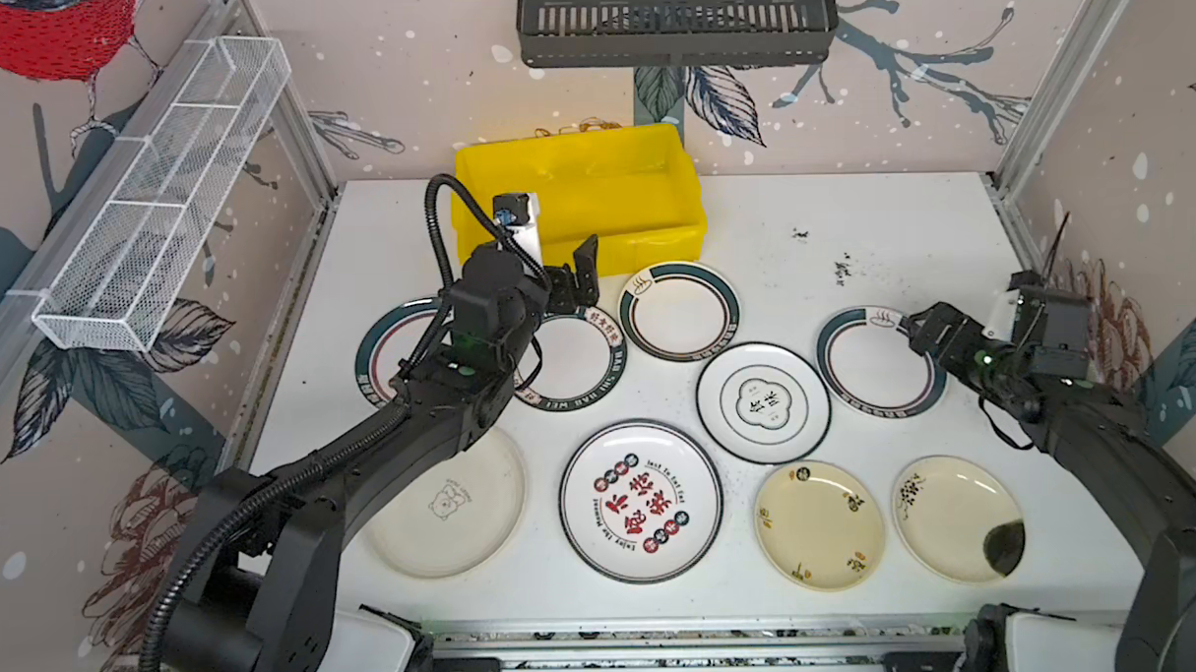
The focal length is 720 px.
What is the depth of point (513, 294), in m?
0.656
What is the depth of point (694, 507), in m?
0.879
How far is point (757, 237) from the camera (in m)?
1.178
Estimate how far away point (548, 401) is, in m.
0.965
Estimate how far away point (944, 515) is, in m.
0.864
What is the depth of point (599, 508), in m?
0.875
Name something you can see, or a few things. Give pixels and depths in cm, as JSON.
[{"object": "white plate red characters", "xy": [641, 501], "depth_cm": 88.0}]
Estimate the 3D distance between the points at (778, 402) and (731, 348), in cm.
9.7
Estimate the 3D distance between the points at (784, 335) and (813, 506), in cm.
25.0
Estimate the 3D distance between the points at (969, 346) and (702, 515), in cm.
36.7
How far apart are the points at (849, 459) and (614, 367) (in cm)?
33.1
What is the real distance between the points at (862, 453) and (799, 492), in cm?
10.9
